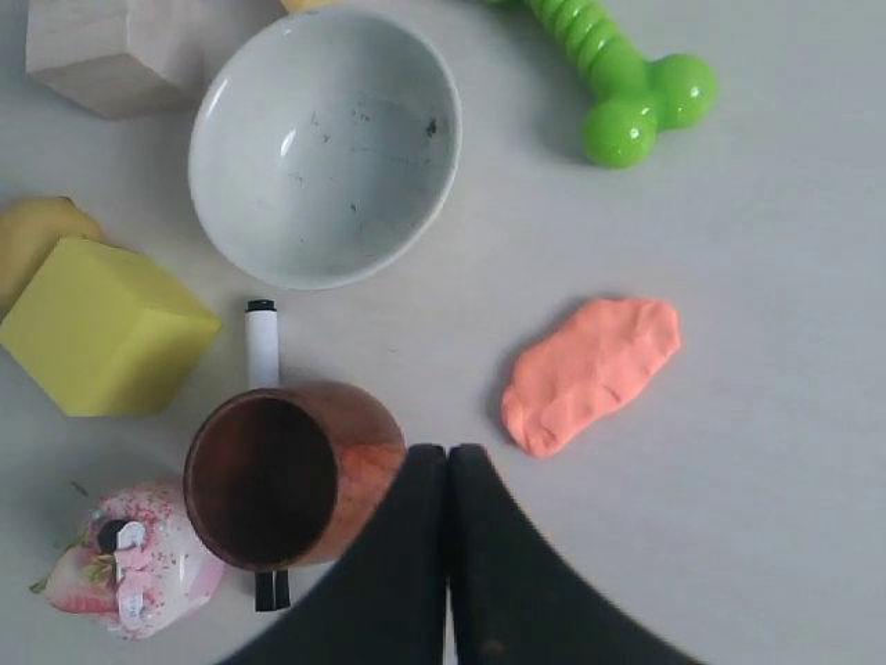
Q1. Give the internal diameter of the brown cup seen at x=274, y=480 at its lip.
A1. 6.3 cm

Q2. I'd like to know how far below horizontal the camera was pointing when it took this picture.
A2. 72°

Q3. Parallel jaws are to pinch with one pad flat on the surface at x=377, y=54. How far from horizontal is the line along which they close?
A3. 22°

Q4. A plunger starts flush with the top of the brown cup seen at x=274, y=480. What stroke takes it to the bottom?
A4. 7.1 cm

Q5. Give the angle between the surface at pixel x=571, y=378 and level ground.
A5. 3°

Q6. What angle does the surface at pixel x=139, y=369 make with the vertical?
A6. 1°

